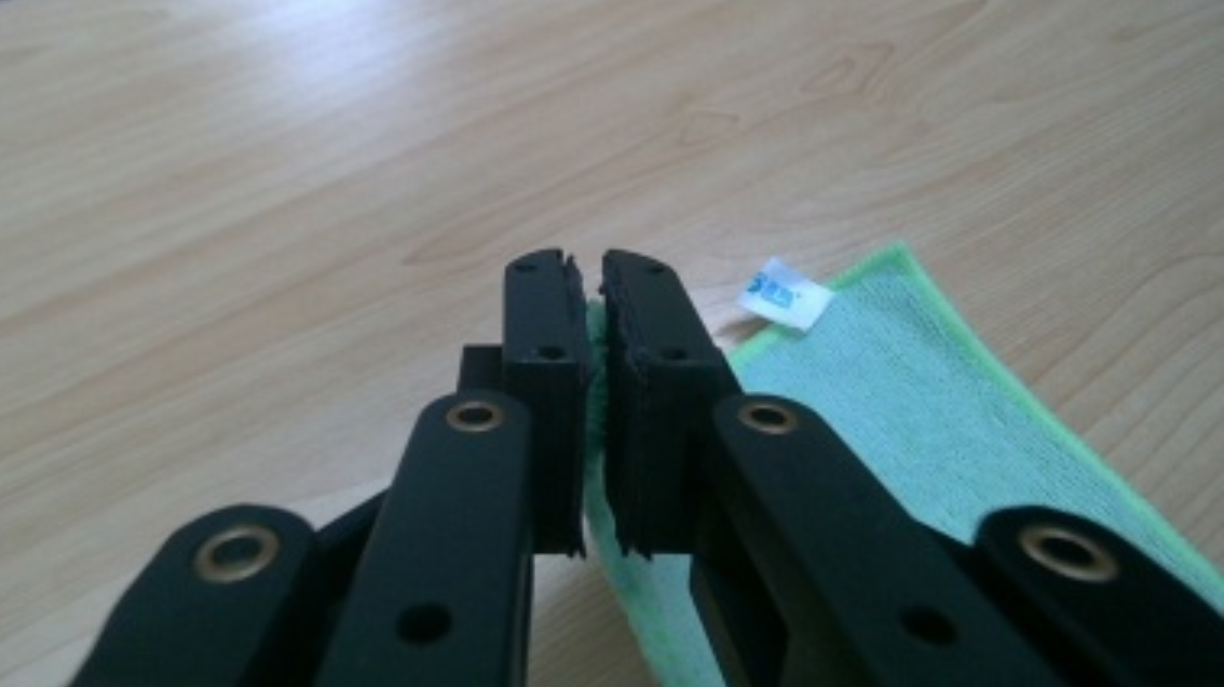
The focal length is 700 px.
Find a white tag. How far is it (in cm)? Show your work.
Pixel: (782, 296)
Edge pixels: (754, 278), (818, 317)
Size in pixels = √((818 − 754)² + (317 − 278)²) = 75 px
Real size ≈ 2.5 cm
Distance = focal length × real size ÷ size in pixels = 700 × 2.5 ÷ 75 = 23.3 cm
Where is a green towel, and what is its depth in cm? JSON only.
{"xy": [888, 367], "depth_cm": 24.0}
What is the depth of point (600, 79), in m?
0.301
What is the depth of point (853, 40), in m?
0.326
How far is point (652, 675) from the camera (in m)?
0.189
